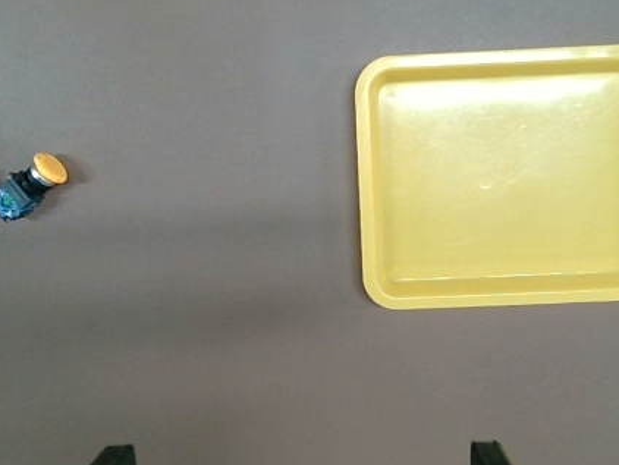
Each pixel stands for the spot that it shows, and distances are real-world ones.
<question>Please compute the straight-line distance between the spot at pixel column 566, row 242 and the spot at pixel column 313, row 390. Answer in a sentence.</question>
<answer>A string stretched from the spot at pixel column 566, row 242 to the spot at pixel column 313, row 390 would measure 13.2 inches.</answer>
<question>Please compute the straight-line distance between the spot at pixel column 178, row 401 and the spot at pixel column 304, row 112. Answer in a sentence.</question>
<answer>A string stretched from the spot at pixel column 178, row 401 to the spot at pixel column 304, row 112 would measure 14.6 inches.</answer>
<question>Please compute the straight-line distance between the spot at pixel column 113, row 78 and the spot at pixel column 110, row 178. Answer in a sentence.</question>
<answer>A string stretched from the spot at pixel column 113, row 78 to the spot at pixel column 110, row 178 would measure 4.2 inches.</answer>
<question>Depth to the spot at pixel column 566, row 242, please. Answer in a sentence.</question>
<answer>The spot at pixel column 566, row 242 sits 23.9 inches from the camera.</answer>
